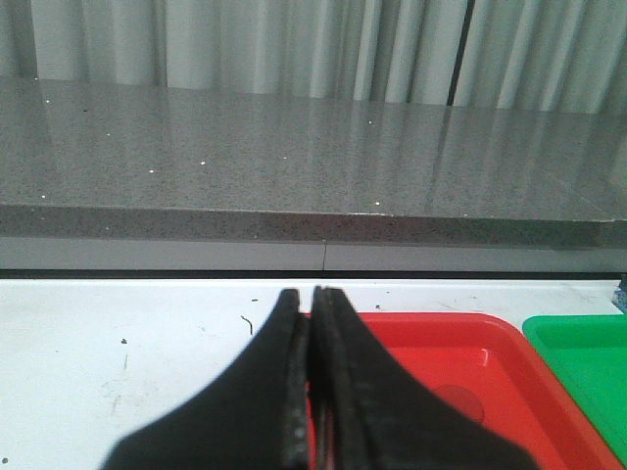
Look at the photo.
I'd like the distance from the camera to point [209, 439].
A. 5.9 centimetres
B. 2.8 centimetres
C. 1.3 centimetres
A.
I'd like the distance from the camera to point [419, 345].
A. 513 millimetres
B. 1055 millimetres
A.
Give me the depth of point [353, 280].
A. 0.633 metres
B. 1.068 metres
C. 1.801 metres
A.
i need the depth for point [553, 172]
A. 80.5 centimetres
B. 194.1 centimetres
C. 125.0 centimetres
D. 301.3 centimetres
A.
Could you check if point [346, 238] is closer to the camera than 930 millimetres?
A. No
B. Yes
B.
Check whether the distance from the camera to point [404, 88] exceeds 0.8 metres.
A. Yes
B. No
A.
